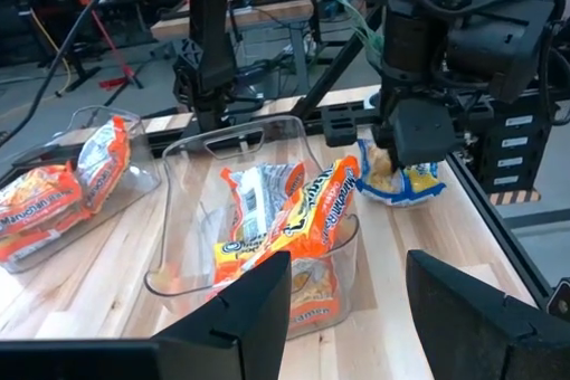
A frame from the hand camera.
<question>Project the fingertip-to-packet located at (x=401, y=183) vector onto the approach axis: how long is it?</question>
<answer>32.5 cm.</answer>
<question>Lateral offset direction of the packet located at (x=401, y=183) relative to the TCP: left or right?</question>
<answer>Looks like right.</answer>
